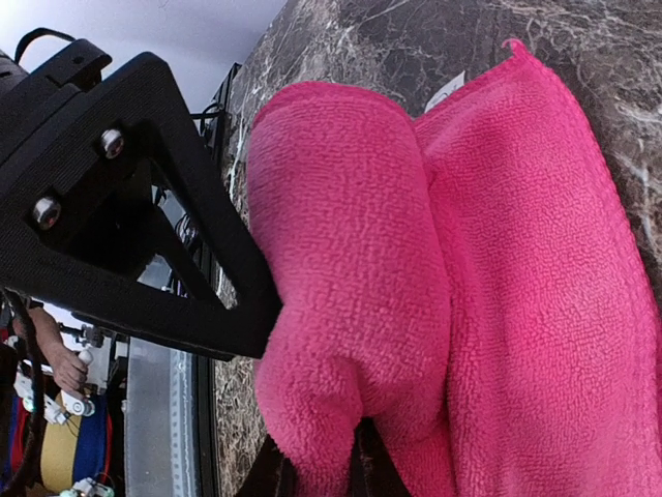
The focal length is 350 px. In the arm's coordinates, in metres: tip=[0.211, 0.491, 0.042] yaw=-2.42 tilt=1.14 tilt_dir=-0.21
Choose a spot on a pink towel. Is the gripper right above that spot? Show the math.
Pink towel: at (451, 253)
Going straight down, the gripper lands at: (389, 420)
Offset right in the picture ≈ 0.030 m
Offset up in the picture ≈ 0.051 m
Picture right, in the arm's axes = (cos(yaw), sin(yaw)) = (cos(-2.42), sin(-2.42)) = (-0.751, -0.661)
Picture up, in the arm's axes = (-sin(yaw), cos(yaw)) = (0.661, -0.751)
Move = offset right × picture right + offset up × picture up = 0.030 × (-0.751, -0.661) + 0.051 × (0.661, -0.751) = (0.011, -0.058) m
New position = tip + move = (0.211, 0.491) + (0.011, -0.058) = (0.222, 0.433) m
Distance to move = √(0.011² + (-0.058)²) = 0.059 m
Lined up (within 0.02 m)? 0.059 ≥ 0.02, so no
